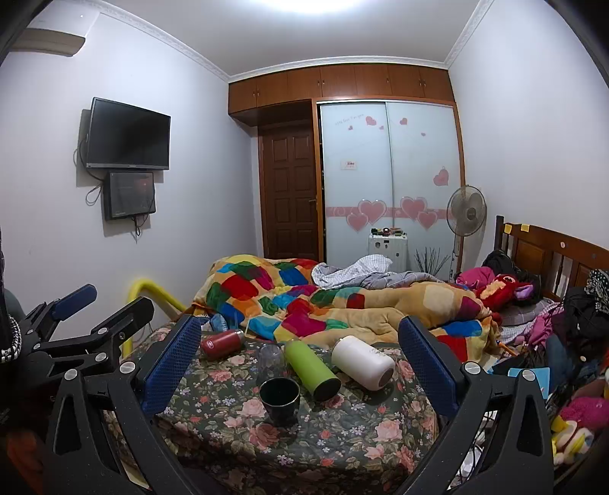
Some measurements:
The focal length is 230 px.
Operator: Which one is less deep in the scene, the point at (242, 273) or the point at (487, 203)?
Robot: point at (242, 273)
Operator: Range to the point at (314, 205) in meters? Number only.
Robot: 2.96
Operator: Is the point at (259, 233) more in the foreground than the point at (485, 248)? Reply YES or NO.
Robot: NO
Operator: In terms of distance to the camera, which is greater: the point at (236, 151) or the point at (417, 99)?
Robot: point at (236, 151)
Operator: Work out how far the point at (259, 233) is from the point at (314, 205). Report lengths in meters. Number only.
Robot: 0.88
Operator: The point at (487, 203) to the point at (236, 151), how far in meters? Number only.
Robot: 2.75
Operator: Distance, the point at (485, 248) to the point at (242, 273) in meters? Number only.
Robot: 1.95
